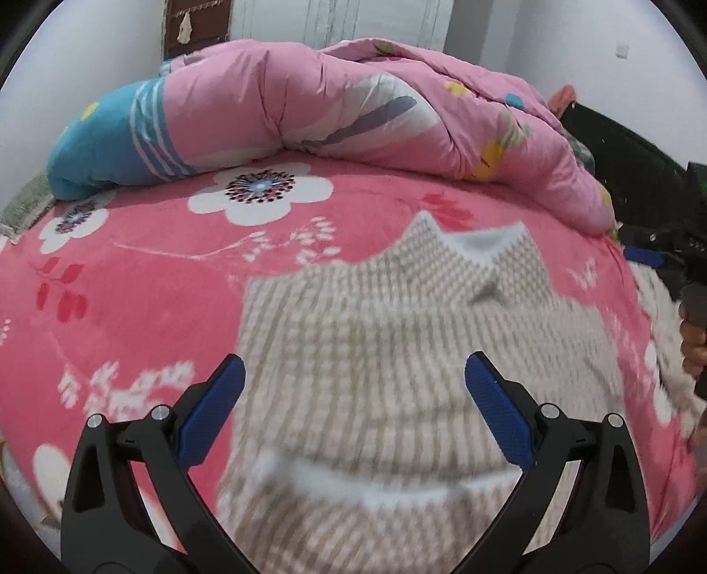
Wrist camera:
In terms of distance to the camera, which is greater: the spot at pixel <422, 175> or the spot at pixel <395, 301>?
spot at pixel <422, 175>

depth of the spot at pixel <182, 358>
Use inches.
8.0

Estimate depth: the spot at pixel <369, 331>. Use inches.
8.2

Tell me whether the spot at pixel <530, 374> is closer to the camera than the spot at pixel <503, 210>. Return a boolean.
True

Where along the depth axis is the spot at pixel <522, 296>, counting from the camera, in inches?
11.2

